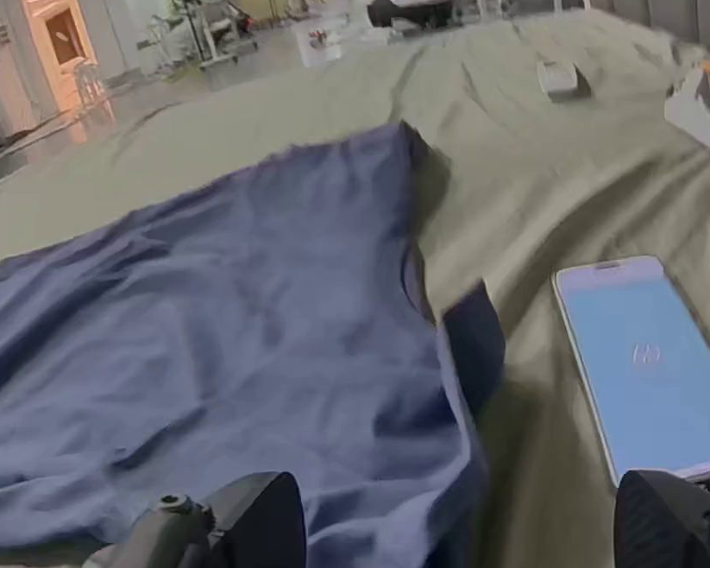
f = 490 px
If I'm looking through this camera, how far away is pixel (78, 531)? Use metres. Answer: about 0.214 m
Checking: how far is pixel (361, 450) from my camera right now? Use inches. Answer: about 8.2 in
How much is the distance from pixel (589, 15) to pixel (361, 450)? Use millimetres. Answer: about 1065 mm
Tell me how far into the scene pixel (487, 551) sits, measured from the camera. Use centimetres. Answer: about 17.4 cm
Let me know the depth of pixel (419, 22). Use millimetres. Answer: about 3638 mm
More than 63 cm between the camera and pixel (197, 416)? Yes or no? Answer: no
